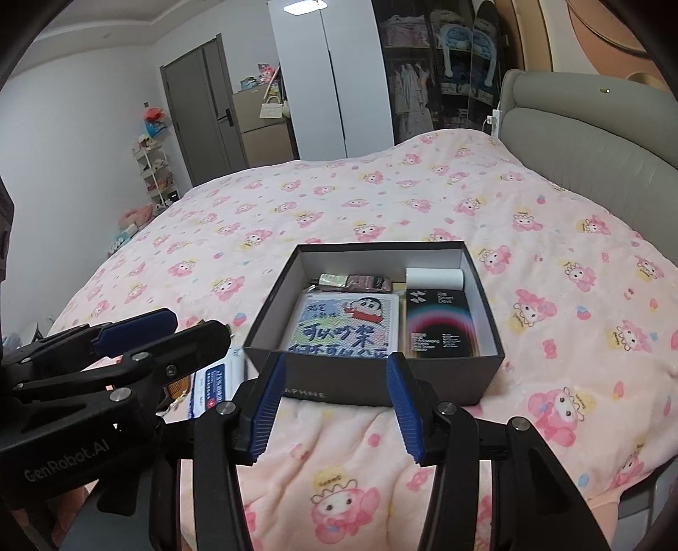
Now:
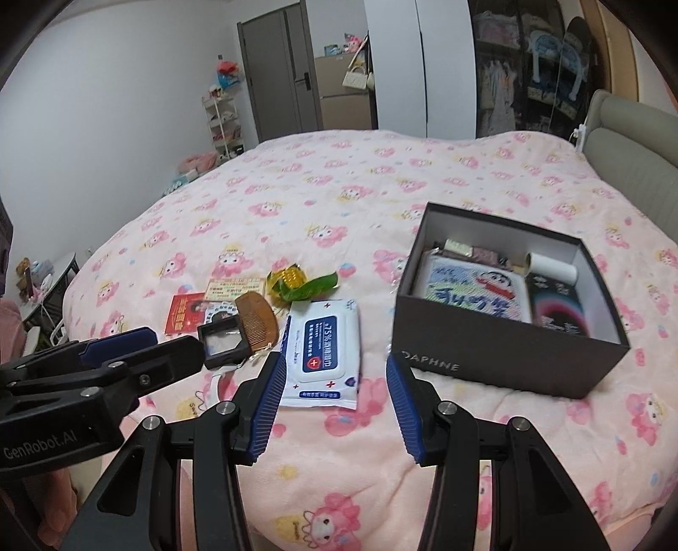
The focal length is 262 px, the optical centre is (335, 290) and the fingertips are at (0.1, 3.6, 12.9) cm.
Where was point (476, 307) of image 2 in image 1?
[339, 338]
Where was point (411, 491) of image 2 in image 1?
[289, 500]
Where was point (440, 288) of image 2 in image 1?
[309, 325]
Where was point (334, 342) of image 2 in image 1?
[223, 386]
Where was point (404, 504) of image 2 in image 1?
[285, 511]
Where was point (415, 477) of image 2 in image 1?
[293, 488]
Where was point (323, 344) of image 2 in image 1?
[216, 388]
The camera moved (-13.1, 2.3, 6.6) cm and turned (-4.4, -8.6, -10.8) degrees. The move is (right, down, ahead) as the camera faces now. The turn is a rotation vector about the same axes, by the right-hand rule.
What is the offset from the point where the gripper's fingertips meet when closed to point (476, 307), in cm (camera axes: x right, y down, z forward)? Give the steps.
Same point in image 1: (339, 338)
Lens distortion: too large to triangulate
Estimated depth ~ 30.2 cm
Right of the camera ~ 18.1 cm
Down from the camera ~ 2.2 cm
Offset = (right, down, depth) - fingertips = (18.1, 2.2, 30.2) - (0.1, 3.6, 12.9) = (18.0, -1.4, 17.3) cm
Between the fingers? no
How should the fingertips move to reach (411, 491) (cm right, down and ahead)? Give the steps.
Same point in image 1: (289, 500)
Lens distortion: too large to triangulate
Estimated depth ~ 18.5 cm
Right of the camera ~ 7.2 cm
Down from the camera ~ 19.0 cm
Offset = (right, down, depth) - fingertips = (7.2, 19.0, 18.5) - (0.1, 3.6, 12.9) = (7.1, 15.4, 5.6) cm
Between the fingers? no
